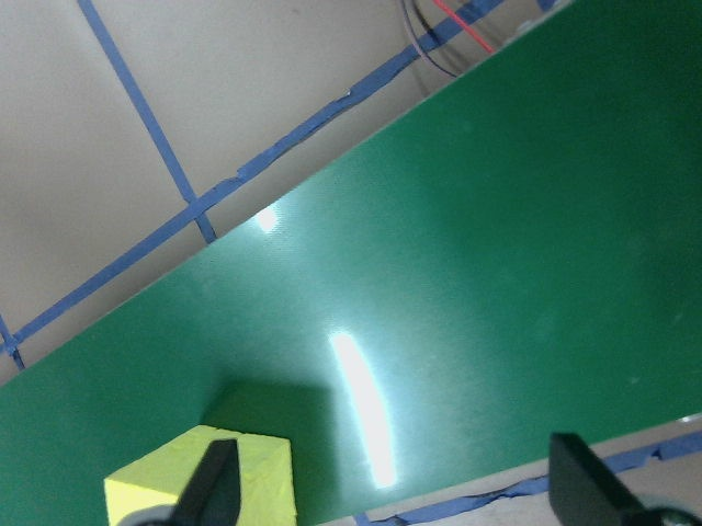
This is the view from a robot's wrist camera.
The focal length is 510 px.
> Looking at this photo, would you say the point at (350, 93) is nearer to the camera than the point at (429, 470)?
no
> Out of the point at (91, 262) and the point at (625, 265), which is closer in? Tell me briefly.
The point at (625, 265) is nearer.
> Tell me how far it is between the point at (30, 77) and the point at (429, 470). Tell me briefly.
It comes to 15.2 in.
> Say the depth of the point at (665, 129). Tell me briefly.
About 6.9 in.
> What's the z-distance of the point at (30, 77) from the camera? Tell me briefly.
The camera is 14.6 in from the point at (30, 77).
